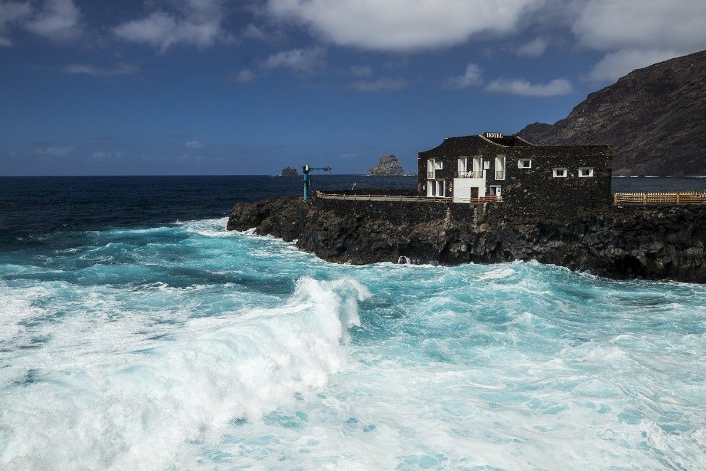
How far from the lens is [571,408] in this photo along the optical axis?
1324 centimetres

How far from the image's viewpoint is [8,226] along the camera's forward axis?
5341cm

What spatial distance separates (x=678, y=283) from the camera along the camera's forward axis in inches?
1139

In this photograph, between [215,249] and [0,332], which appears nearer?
[0,332]

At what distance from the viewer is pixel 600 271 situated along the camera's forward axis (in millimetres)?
30734

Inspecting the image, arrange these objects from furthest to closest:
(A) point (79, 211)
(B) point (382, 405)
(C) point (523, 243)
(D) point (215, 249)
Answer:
(A) point (79, 211) → (D) point (215, 249) → (C) point (523, 243) → (B) point (382, 405)

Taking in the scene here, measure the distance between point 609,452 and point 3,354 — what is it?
17.9 m

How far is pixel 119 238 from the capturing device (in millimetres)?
46844

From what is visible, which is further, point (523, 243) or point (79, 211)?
point (79, 211)

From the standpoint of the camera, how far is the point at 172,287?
26.8 meters

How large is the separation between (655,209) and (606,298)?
886cm

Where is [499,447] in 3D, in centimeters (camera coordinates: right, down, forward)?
(350, 507, 1143)

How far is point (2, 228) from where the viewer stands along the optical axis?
52125 mm

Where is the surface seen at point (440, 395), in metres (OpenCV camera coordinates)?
(2.60, 4.75, 14.19)

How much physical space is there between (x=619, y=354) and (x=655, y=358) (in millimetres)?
1206

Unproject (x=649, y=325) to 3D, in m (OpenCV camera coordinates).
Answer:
(12.75, 3.86, 20.53)

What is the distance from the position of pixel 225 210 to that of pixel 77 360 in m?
66.6

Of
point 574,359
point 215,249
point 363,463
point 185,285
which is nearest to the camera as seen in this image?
point 363,463

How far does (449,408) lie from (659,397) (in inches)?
245

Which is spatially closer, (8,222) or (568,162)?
(568,162)

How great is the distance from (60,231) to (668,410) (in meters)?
56.5

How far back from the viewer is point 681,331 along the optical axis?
19.7m

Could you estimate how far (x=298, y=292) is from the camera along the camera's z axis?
2531 cm
